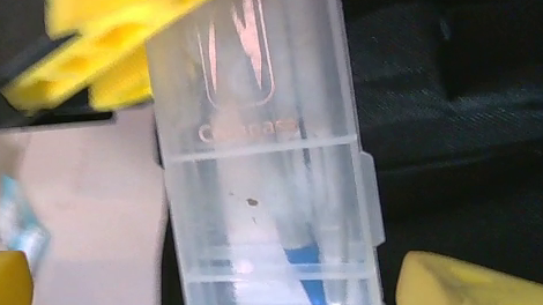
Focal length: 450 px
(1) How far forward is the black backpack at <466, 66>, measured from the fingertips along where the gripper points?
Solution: The forward offset of the black backpack at <466, 66> from the gripper's fingertips along the tool axis is 80 mm.
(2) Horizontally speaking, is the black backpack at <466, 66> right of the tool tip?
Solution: yep
